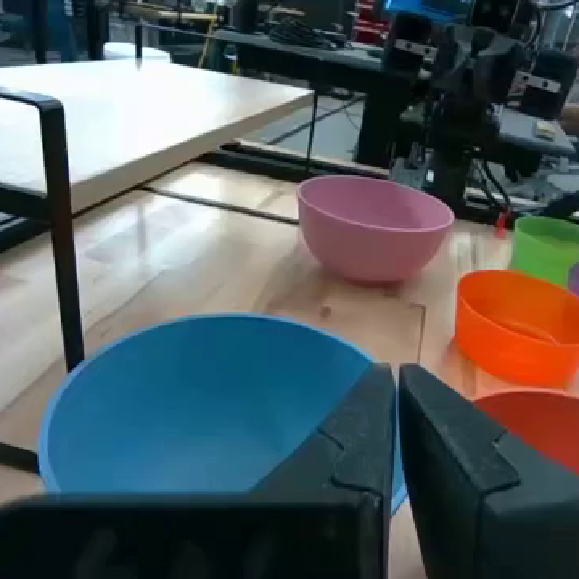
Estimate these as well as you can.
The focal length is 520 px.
<question>What's the remaining forward stroke to the orange bowl seen at <513, 303>?</question>
<answer>13.4 in.</answer>
<question>gripper to the blue bowl seen at <185, 410> move?? left right up down fwd back</question>
<answer>Left: 3.7 in; down: 3.7 in; forward: 5.4 in.</answer>
<question>Tell me which way, left or right, the TCP should go for the orange bowl seen at <513, 303>.</question>
<answer>Right.</answer>
